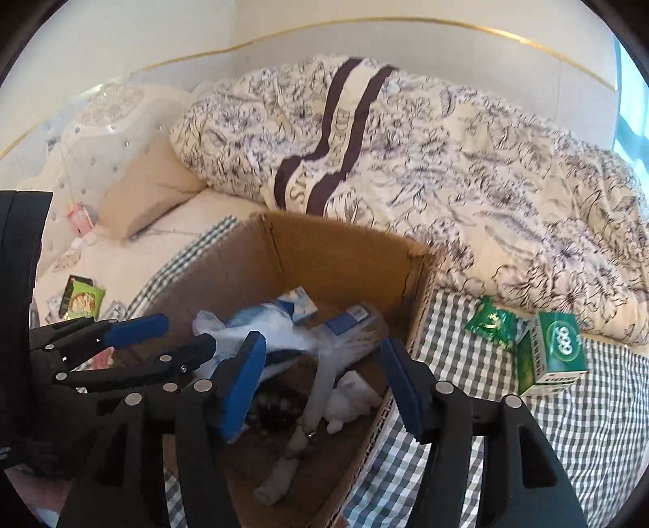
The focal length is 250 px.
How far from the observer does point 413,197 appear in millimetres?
421

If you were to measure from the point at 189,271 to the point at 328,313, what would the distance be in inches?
7.85

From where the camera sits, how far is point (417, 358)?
0.30 meters

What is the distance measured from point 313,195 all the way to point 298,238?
0.15m

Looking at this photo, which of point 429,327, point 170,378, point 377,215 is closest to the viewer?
point 170,378

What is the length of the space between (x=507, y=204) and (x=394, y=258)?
0.30m

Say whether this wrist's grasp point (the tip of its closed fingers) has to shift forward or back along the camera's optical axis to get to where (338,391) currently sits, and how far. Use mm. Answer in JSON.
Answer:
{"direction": "forward", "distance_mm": 111}

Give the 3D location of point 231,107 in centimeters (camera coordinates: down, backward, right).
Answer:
(-50.3, -60.3, -28.1)

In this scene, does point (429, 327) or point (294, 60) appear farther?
point (294, 60)

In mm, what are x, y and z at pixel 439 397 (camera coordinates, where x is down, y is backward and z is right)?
(42, -71, 39)

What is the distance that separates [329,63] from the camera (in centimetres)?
54.3

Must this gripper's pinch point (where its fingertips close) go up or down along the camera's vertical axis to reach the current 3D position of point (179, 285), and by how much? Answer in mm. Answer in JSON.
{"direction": "up", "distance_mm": 23}

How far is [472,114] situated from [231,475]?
83.5 cm

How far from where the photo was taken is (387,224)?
389 millimetres

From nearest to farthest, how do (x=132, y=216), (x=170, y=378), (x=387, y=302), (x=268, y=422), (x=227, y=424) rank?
(x=227, y=424), (x=170, y=378), (x=268, y=422), (x=387, y=302), (x=132, y=216)

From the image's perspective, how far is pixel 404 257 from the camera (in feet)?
0.81

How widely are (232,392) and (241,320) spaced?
0.16 metres

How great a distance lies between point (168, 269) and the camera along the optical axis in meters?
0.45

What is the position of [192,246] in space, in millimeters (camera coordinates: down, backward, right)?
(-58, -492, -286)

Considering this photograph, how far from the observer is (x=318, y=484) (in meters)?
0.19

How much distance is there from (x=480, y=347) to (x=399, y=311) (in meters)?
0.14

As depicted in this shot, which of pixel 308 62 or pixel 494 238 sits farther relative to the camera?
pixel 308 62

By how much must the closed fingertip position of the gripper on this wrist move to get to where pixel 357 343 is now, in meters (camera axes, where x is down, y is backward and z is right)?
(0.042, -0.141, 0.037)

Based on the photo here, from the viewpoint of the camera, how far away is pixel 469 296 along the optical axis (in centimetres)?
34.8

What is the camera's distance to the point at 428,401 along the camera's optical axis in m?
0.07

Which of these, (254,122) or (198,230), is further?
(254,122)

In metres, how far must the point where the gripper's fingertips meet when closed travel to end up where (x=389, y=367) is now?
0.04
